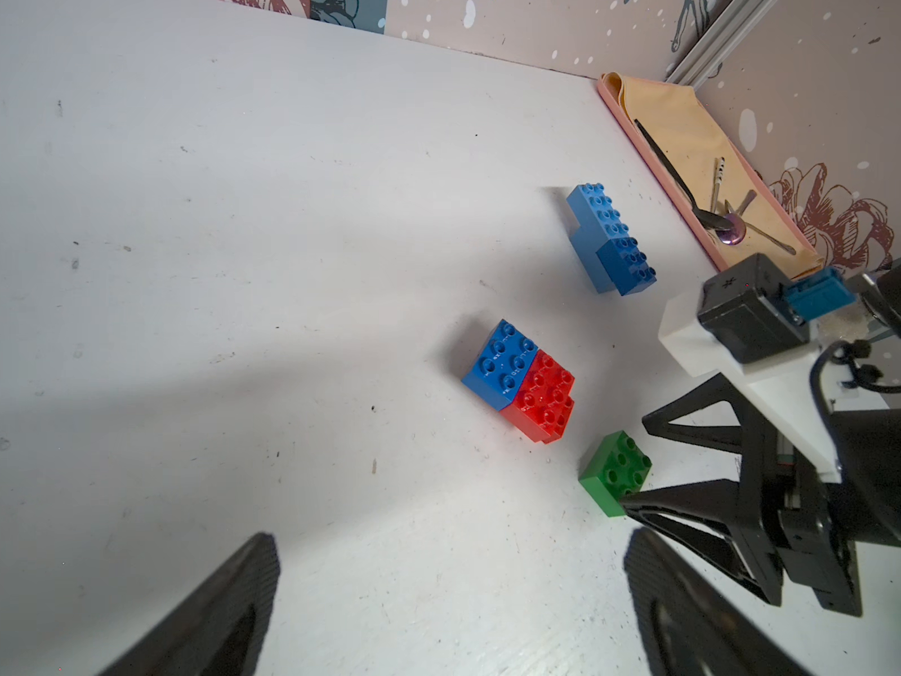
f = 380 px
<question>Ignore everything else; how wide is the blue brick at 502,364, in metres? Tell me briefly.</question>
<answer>The width across the blue brick at 502,364 works out to 0.031 metres.</answer>
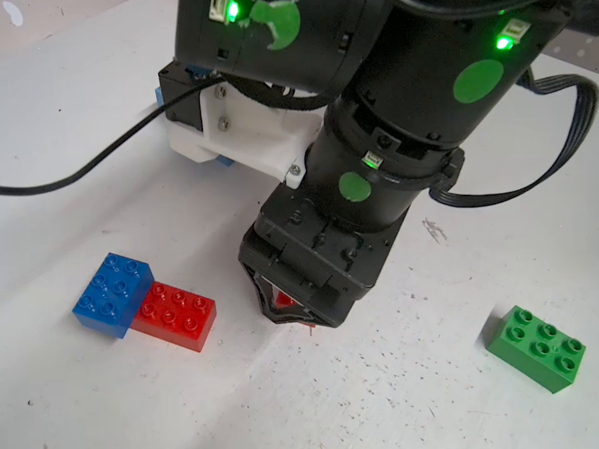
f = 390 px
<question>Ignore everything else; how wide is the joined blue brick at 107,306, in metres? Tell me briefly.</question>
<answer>The width across the joined blue brick at 107,306 works out to 0.036 metres.</answer>
